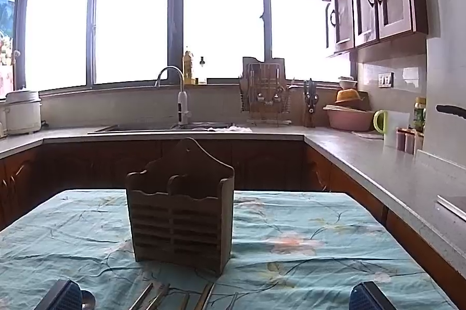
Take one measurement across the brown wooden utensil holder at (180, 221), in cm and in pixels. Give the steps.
Actual span ≈ 18.6 cm
Opposite edges: (176, 265), (181, 139)
Span in the image = √((181 - 176)² + (265 - 139)²) = 126 px
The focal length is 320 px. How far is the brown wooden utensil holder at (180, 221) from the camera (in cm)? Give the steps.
Depth = focal length · actual span / span in the image = 320 · 18.6 / 126 = 47.2 cm
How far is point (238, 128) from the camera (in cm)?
161.8
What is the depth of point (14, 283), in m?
0.391
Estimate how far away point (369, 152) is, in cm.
104.9
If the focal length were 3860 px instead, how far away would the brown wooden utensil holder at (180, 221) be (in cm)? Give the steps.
Depth = focal length · actual span / span in the image = 3860 · 18.6 / 126 = 569.8 cm
